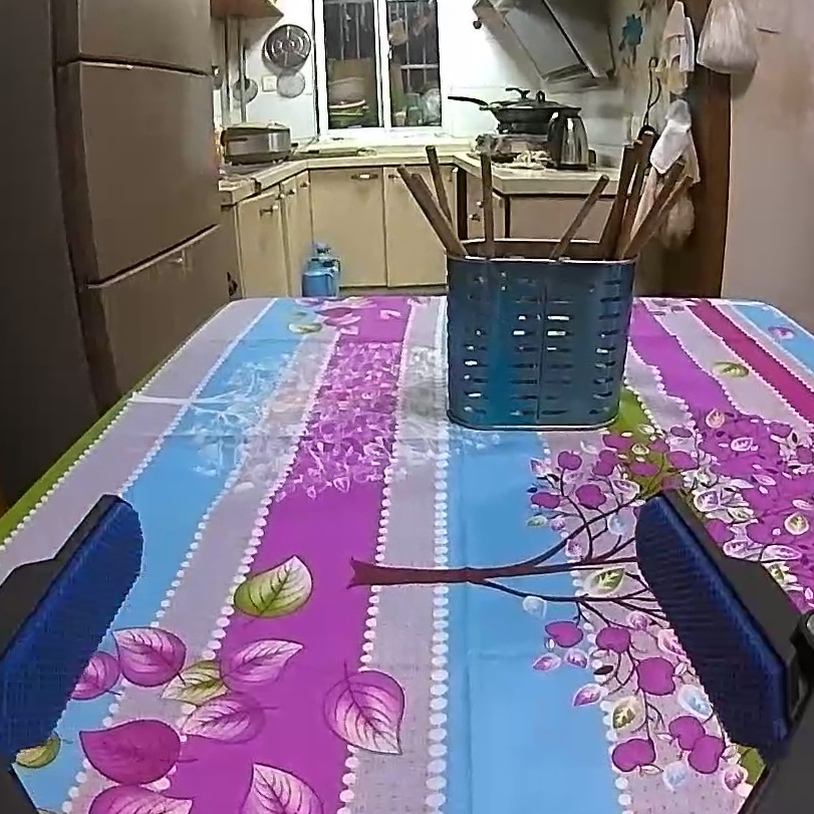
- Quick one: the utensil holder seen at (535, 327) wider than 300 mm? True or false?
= false
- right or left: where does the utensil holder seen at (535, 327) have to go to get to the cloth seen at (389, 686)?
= left
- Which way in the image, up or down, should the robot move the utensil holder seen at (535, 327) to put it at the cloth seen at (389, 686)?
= down
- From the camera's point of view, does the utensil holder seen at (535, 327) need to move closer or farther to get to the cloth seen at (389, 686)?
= closer
